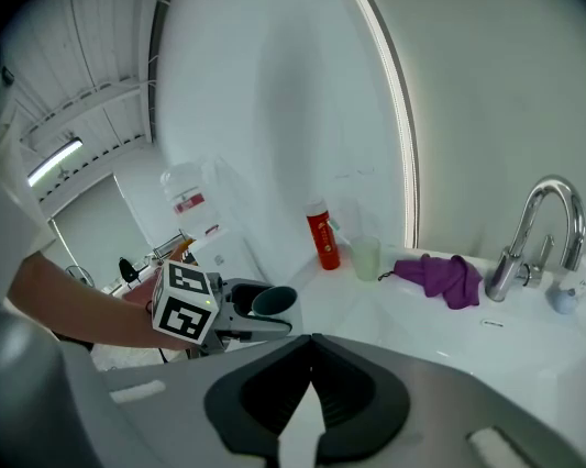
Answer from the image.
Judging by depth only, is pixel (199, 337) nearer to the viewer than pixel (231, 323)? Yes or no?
Yes
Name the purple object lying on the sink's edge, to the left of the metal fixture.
A crumpled purple cloth.
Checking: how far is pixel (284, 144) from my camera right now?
~50.6cm
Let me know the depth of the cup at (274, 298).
~29.3cm
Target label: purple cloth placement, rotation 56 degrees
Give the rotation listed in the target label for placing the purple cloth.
The listed rotation is 56 degrees.
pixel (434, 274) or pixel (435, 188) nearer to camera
Pixel (434, 274)
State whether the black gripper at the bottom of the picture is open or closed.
Its black fingers are touching at the tips, so it looks closed.
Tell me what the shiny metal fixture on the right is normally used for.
It is a faucet, used to run water into the sink.
